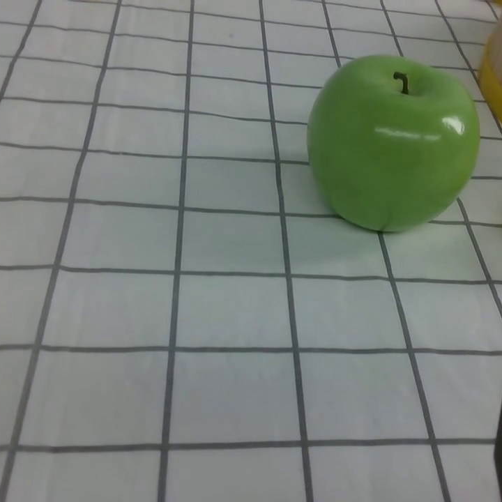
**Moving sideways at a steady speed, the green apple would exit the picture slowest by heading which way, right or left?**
Left

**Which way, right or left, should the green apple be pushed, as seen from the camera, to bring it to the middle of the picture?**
Left

